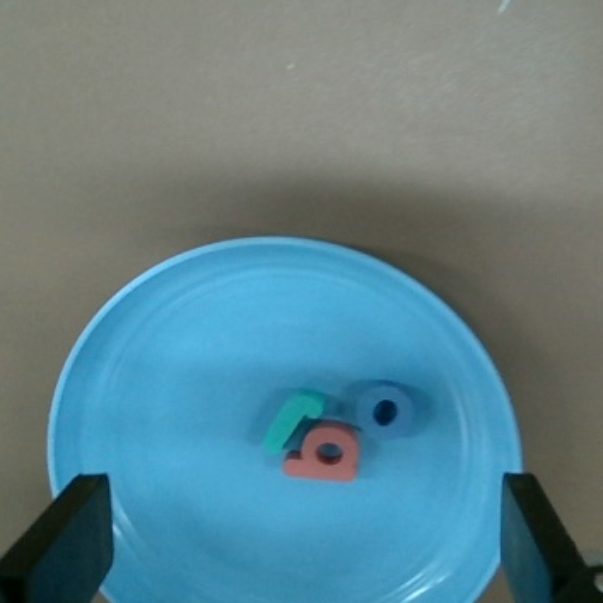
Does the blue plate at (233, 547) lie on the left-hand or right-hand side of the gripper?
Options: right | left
left
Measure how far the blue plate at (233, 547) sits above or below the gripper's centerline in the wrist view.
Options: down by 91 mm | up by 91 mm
down by 91 mm
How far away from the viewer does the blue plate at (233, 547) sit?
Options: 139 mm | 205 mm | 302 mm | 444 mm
302 mm
